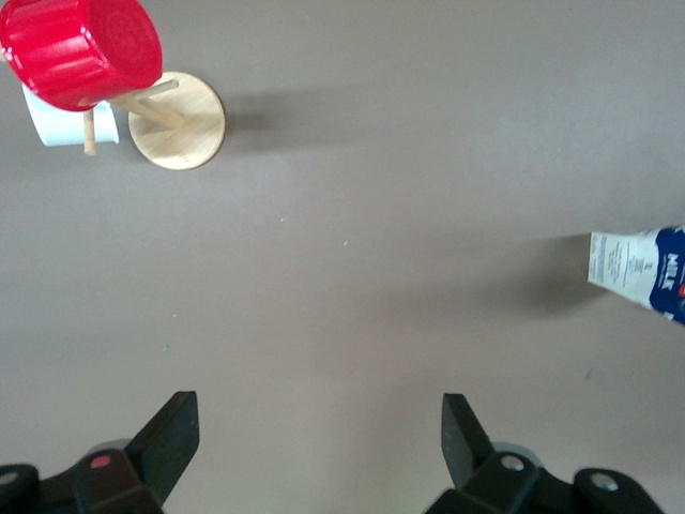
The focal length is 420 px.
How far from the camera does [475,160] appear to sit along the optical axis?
1.848 ft

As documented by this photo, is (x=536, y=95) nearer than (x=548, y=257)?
Yes

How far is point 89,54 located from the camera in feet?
0.879

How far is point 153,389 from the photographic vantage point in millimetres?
613

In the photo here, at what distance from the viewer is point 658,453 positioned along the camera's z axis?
0.637 metres

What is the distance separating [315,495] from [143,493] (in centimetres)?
63.8

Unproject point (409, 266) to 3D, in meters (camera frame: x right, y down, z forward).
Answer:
(0.089, 0.006, 0.586)

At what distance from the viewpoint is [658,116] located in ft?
1.825

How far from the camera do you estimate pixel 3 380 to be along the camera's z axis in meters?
0.608

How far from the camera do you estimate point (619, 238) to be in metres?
0.528

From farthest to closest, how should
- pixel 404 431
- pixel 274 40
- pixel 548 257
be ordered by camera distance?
pixel 404 431 → pixel 548 257 → pixel 274 40

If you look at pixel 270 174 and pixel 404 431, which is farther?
pixel 404 431

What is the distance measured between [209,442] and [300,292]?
275 millimetres

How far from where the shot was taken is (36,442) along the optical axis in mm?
625

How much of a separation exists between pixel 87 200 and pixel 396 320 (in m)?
0.462

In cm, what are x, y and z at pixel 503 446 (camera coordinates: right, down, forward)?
(24.0, 28.1, 62.8)

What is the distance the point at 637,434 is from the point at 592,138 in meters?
0.452

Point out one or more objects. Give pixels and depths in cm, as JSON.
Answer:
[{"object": "wooden cup tree", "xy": [177, 120], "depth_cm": 52.5}, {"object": "red ribbed cup", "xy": [80, 48], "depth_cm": 26.7}]
